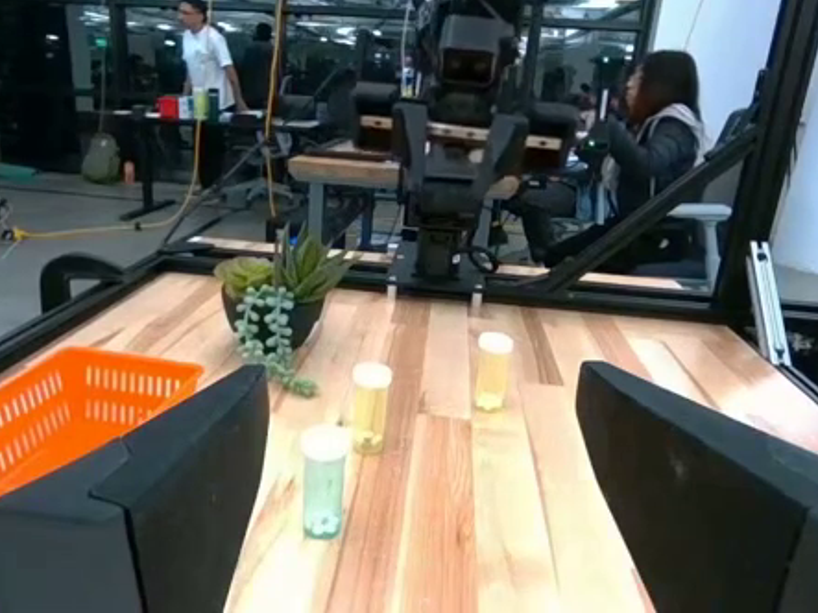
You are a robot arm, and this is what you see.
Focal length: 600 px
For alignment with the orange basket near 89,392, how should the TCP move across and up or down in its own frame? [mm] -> 218 millimetres to the left, then 163 millimetres down
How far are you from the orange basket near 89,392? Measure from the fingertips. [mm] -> 392 millimetres
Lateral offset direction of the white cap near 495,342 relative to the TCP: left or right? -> right
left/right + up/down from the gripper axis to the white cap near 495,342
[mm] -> 93 millimetres to the right, then 169 millimetres down
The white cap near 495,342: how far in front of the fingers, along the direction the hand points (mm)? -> 379 millimetres
